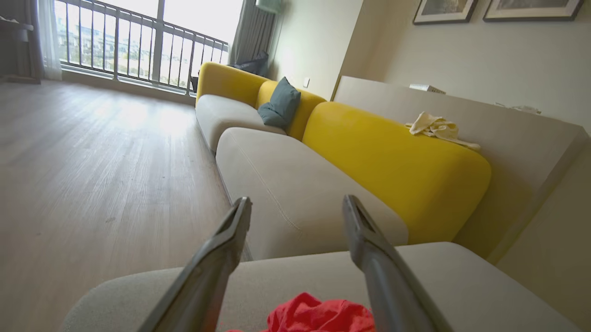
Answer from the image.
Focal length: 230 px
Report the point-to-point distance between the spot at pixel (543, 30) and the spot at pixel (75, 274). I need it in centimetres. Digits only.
195.4

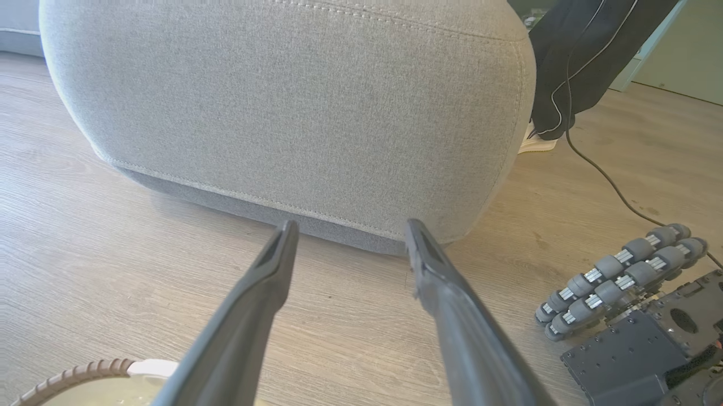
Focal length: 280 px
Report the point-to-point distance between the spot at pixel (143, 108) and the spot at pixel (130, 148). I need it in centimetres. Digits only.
7.8

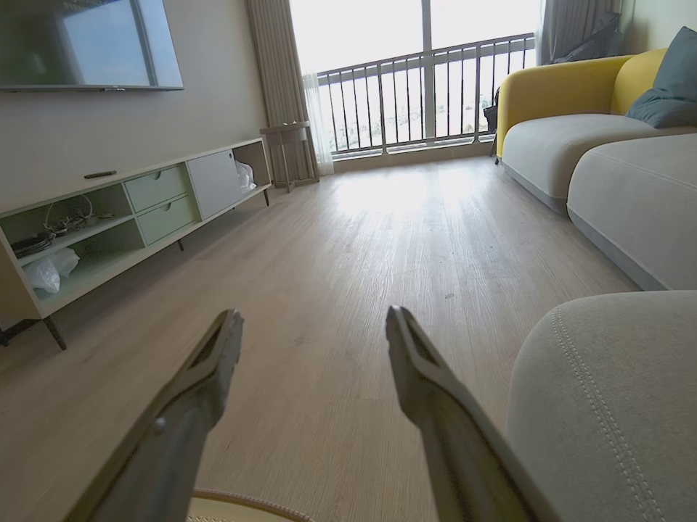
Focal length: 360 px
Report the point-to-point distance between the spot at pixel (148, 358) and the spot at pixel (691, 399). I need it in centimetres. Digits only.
111.4

